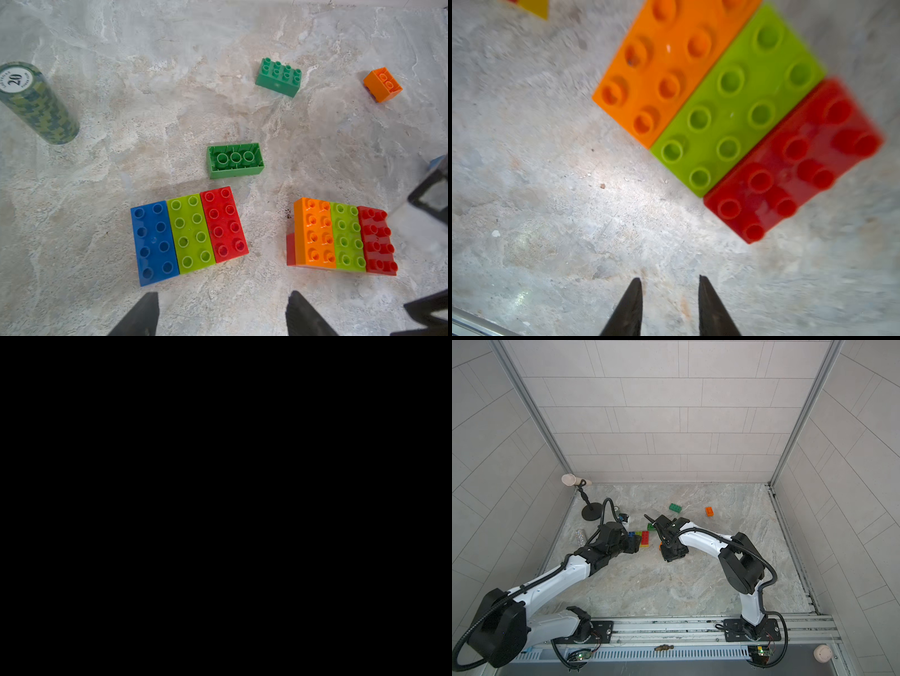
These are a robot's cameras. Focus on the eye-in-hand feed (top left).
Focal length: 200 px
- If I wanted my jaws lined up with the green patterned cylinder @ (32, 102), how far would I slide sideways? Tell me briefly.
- 0.165 m left, roughly.
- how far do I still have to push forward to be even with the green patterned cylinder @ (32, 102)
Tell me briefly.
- 0.123 m more.
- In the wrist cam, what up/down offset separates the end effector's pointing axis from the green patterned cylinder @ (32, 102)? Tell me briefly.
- Approximately 0.069 m up.
